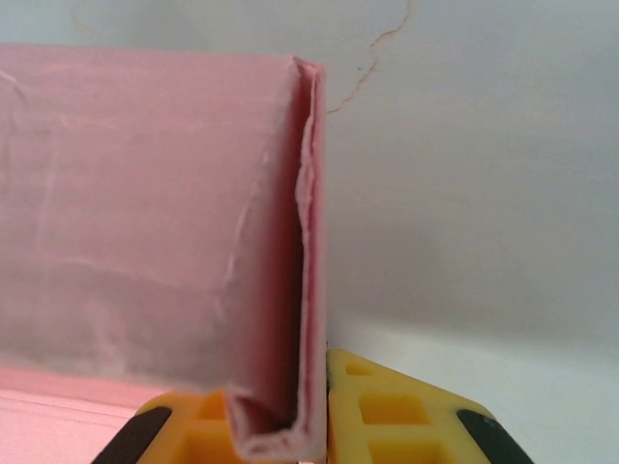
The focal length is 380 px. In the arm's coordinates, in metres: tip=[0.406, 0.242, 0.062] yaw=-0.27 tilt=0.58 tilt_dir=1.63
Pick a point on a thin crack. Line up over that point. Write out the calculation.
Thin crack: at (388, 34)
Spot straight below the gripper: (338, 334)
Gap right in the image: about 0.019 m
Gap up in the image: about 0.110 m
Image right, in the arm's axes = (cos(yaw), sin(yaw)) = (cos(-0.27), sin(-0.27)) = (0.964, -0.267)
Image up, in the arm's axes = (-sin(yaw), cos(yaw)) = (0.267, 0.964)
Move = gap right * image right + gap up * image up = 0.019 * (0.964, -0.267) + 0.110 * (0.267, 0.964) = (0.048, 0.101) m
Goal = tip + move = (0.406, 0.242) + (0.048, 0.101) = (0.454, 0.343) m
Distance to move = sqrt(0.048^2 + 0.101^2) = 0.112 m
Lined up to begin with (within 0.02 m)? 0.112 >= 0.02, so no
